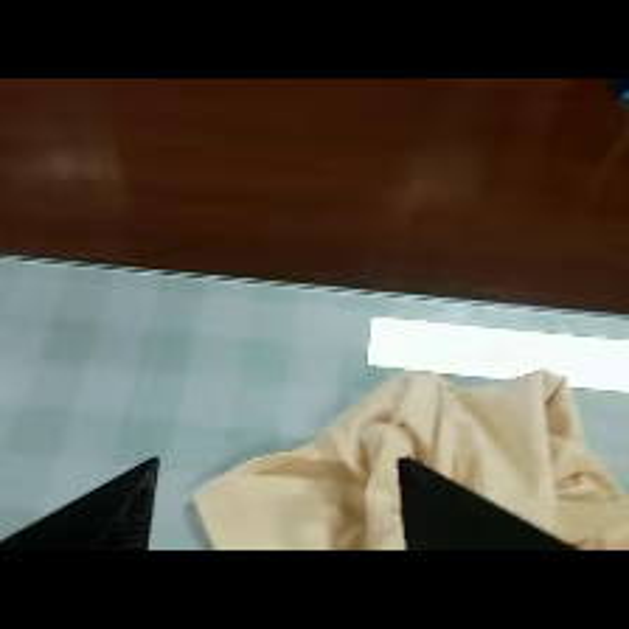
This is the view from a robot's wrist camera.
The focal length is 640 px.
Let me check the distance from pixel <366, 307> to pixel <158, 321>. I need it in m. ~0.174 m
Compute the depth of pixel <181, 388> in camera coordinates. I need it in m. ~0.492 m
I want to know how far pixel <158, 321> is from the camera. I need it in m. ~0.524 m
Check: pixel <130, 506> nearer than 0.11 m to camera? No
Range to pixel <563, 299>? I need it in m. ~0.553 m
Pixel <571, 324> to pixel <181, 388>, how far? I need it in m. ~0.328 m
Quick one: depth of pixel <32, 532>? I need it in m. ~0.139 m
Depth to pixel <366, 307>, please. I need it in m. ~0.543 m
